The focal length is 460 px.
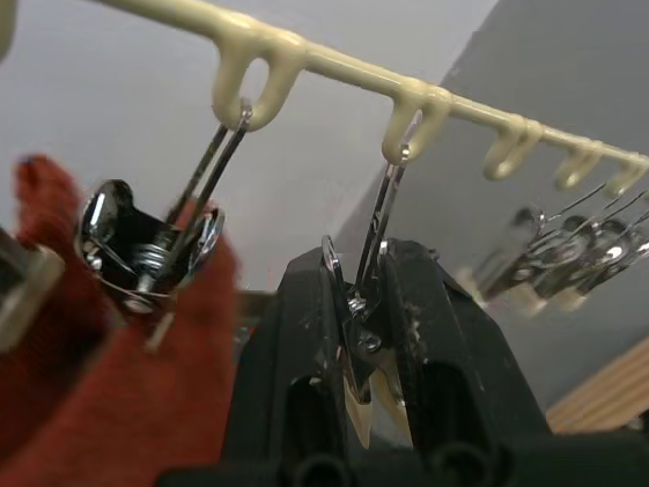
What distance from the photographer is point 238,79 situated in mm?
88

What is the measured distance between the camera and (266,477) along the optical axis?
53 mm

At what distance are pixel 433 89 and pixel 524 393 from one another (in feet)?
0.226

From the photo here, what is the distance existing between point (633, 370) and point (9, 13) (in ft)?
1.621

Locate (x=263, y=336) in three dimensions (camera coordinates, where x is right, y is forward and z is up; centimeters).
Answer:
(-1.0, 7.6, -1.5)

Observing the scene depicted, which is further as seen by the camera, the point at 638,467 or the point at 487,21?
the point at 487,21

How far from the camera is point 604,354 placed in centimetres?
43.4

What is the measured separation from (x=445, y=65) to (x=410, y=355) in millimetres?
926

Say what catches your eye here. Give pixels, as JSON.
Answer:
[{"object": "hanger clip", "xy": [359, 304]}]

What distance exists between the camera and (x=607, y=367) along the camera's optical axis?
0.421m

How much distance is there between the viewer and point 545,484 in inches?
1.79

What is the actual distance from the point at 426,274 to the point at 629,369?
1.413 feet

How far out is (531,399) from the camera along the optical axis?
6.3 centimetres

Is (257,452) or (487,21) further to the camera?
(487,21)

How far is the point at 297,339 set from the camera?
0.072 metres

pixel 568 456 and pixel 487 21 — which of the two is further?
pixel 487 21

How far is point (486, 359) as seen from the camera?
0.222 ft

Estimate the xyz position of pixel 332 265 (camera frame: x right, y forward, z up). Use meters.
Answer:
(0.002, 0.094, -0.004)
